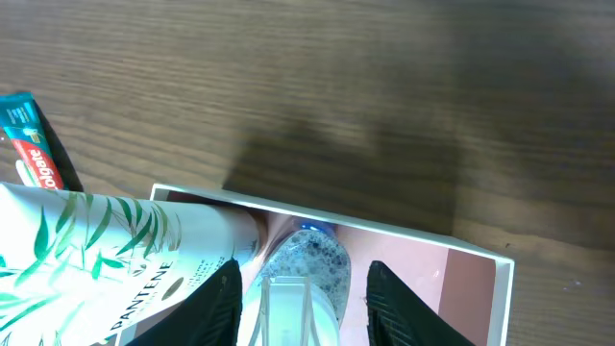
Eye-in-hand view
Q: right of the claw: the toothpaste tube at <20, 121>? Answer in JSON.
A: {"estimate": false}
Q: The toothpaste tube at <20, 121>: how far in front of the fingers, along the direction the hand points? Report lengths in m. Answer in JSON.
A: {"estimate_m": 0.205}
